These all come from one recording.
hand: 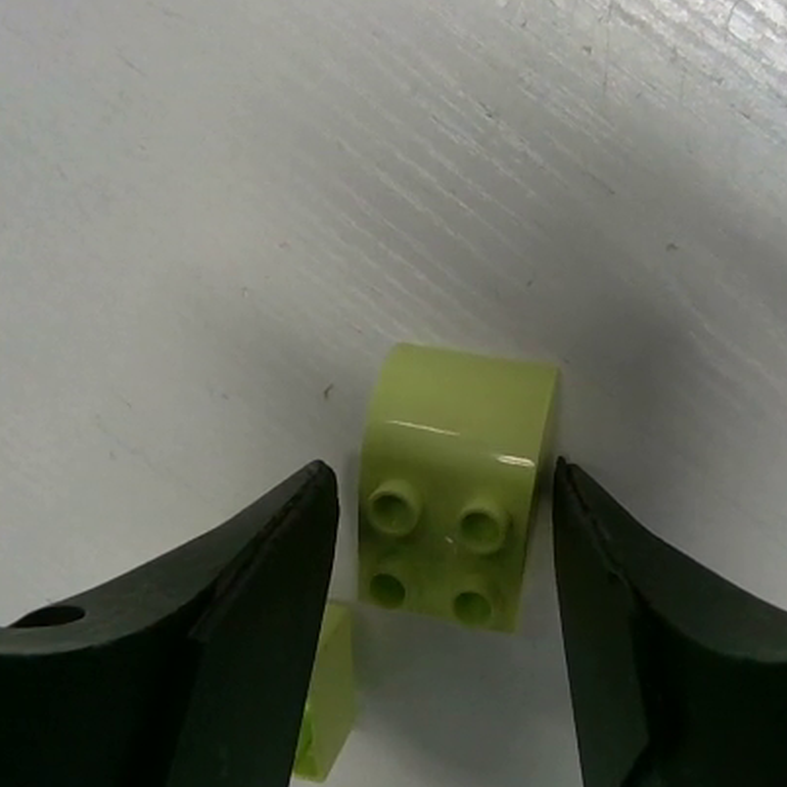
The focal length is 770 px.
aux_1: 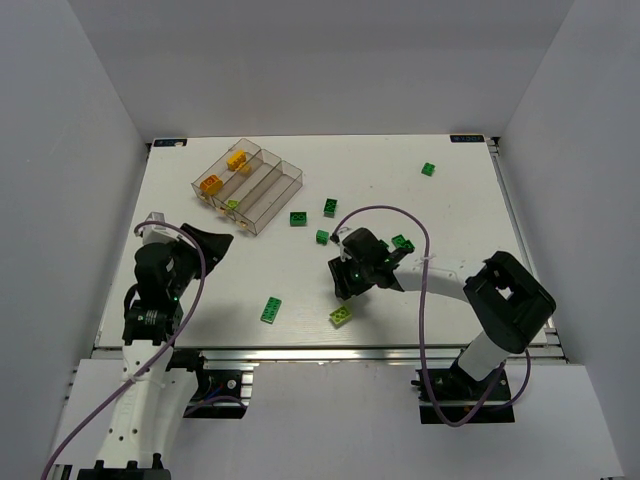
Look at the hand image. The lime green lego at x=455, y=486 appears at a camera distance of 0.133 m.
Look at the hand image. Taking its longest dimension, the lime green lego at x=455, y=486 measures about 0.049 m.
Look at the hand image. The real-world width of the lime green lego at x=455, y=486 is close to 0.032 m.
